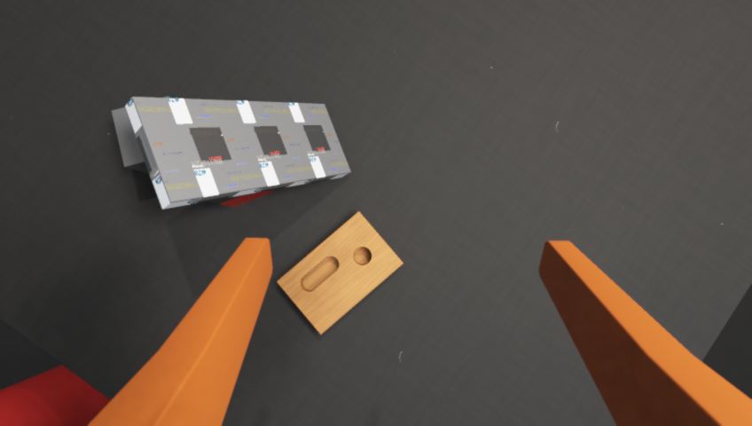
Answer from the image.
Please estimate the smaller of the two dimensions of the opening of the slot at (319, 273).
0.015 meters.
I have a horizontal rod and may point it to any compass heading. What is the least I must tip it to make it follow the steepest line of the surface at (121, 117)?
0 degrees.
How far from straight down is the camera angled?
3 degrees.
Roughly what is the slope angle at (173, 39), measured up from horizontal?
0 degrees.
